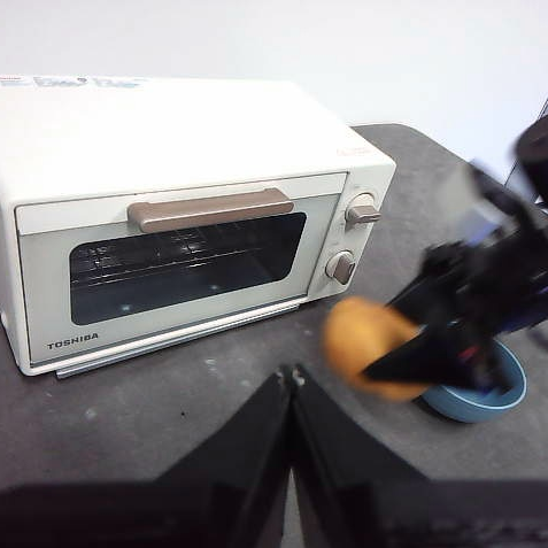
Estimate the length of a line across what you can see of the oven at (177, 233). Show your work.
Actual size ~ 27.8 cm
Edges: (174, 79), (180, 341)
Apparent size = sqrt((180 - 174)**2 + (341 - 79)**2) = 262 px
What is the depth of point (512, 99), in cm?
152.1
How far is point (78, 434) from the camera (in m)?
0.446
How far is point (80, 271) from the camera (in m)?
0.407
